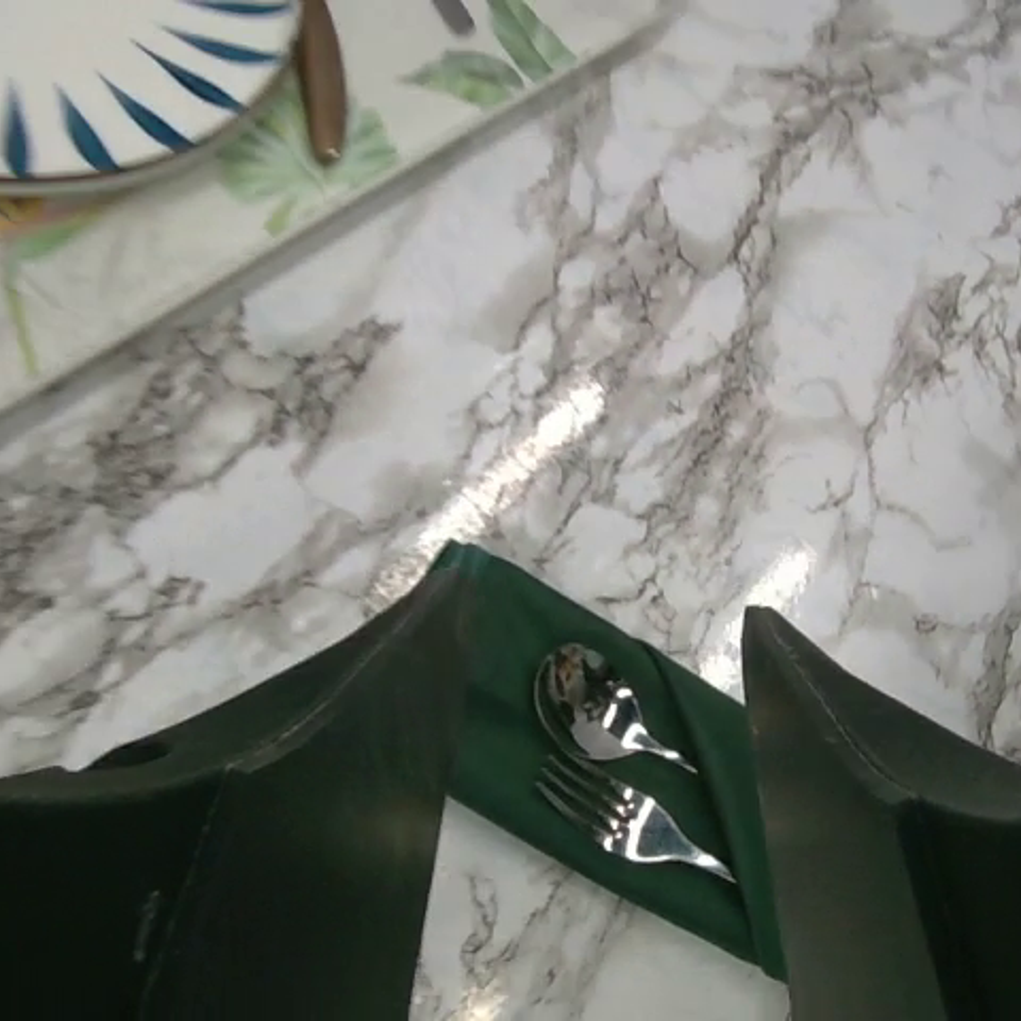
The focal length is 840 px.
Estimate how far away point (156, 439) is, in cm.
28.2
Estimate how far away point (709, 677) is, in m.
0.332
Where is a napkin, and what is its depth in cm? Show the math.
Location: (517, 617)
Edge pixels: (557, 858), (673, 662)
Span in pixels = √((673 - 557)² + (858 - 662)²) = 228 px
Actual span ≈ 7.8 cm
Depth = focal length × actual span / span in pixels = 840 × 7.8 / 228 = 28.7 cm
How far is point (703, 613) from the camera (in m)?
0.339
